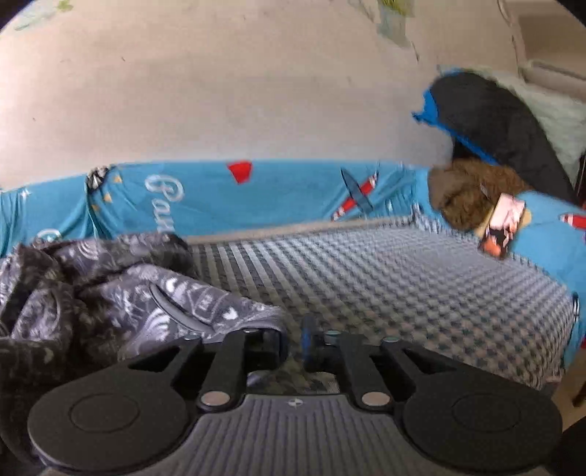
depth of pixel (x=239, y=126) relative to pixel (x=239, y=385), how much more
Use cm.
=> 57.4 cm
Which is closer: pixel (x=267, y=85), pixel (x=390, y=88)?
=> pixel (x=267, y=85)
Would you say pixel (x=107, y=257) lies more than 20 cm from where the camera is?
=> yes
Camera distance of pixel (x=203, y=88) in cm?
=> 56.7 cm
